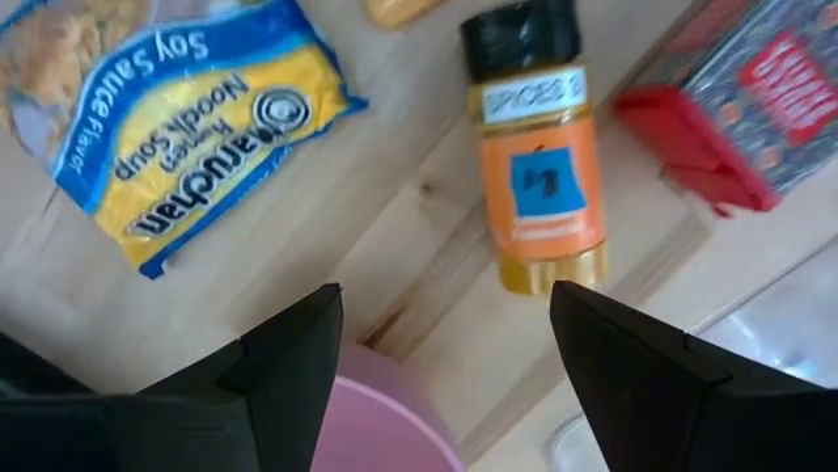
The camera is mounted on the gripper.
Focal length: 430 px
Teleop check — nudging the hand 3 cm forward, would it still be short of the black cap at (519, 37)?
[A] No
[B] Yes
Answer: B
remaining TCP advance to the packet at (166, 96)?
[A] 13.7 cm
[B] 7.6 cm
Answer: B
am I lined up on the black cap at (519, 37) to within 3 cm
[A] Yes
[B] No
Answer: B
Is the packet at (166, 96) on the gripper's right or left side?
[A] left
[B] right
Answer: A
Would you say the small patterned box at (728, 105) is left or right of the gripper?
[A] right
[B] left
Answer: A
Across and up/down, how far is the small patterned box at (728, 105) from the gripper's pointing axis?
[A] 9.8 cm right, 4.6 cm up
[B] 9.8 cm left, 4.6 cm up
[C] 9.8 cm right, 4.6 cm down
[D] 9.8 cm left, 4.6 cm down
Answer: A
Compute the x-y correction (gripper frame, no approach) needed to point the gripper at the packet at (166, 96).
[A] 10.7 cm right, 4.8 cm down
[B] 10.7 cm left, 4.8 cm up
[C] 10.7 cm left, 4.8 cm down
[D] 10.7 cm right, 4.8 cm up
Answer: B
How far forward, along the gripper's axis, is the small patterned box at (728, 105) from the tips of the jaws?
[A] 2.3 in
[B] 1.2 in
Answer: A
